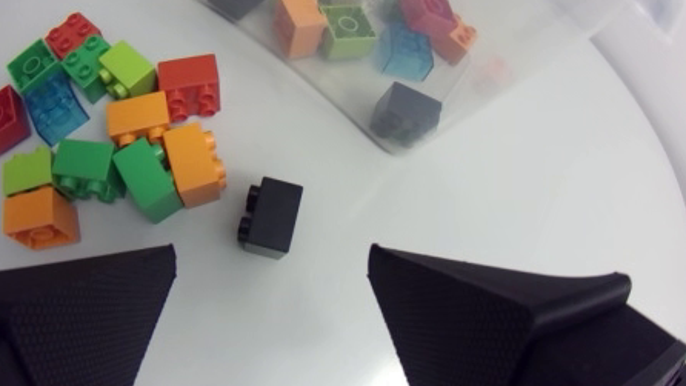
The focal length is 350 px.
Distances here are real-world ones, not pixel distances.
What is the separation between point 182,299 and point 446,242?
0.15m

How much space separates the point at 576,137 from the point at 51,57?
16.84 inches

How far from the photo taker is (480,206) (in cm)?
22.2

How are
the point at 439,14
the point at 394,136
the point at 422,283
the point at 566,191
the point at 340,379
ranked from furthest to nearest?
1. the point at 566,191
2. the point at 394,136
3. the point at 340,379
4. the point at 439,14
5. the point at 422,283

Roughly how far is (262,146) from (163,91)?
63 millimetres

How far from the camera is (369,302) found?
183 millimetres

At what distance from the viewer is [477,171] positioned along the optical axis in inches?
9.04

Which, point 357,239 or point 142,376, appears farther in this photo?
point 357,239

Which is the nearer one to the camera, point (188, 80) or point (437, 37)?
point (437, 37)

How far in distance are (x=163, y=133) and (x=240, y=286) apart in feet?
0.28

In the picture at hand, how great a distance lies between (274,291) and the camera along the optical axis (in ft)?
0.56

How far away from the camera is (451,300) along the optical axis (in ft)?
0.23

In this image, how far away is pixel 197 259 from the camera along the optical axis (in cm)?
16.3

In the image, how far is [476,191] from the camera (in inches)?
8.83

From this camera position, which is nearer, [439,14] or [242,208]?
[439,14]

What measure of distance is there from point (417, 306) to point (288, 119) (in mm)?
147

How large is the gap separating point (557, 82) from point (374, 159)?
24.4 cm

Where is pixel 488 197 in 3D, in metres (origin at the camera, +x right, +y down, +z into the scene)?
(0.100, 0.005, 0.226)

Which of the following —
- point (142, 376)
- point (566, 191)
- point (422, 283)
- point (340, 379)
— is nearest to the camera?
point (422, 283)

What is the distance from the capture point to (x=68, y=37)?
150 millimetres

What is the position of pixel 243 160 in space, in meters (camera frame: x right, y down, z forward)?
(-0.054, -0.017, 0.185)

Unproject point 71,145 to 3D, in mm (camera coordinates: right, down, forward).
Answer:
(-128, -21, 129)

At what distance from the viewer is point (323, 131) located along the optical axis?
20.4 cm
